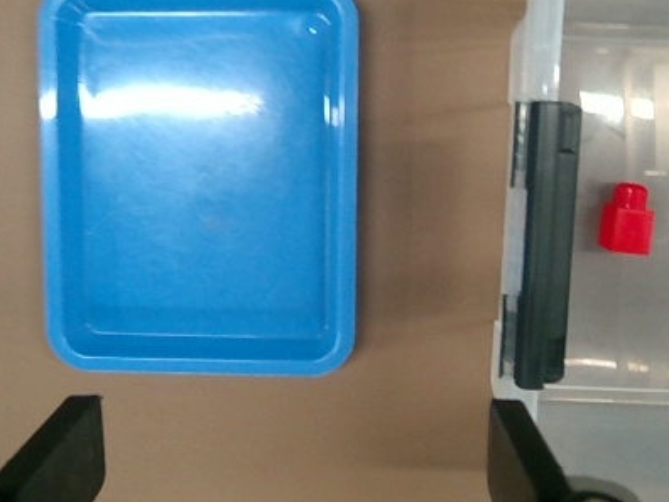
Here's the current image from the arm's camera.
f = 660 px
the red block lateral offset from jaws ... 0.246 m to the right
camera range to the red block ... 0.532 m
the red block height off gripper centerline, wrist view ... 0.005 m up
